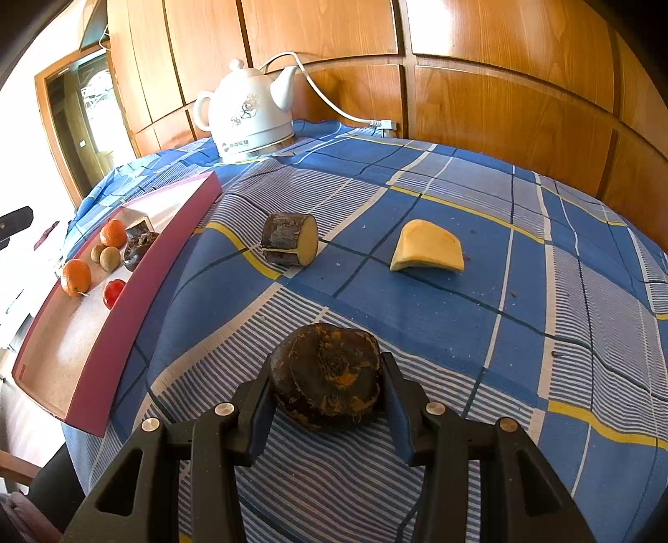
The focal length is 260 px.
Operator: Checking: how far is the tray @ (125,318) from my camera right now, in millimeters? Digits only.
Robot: 129
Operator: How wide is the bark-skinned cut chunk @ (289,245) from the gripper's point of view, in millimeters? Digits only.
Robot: 39
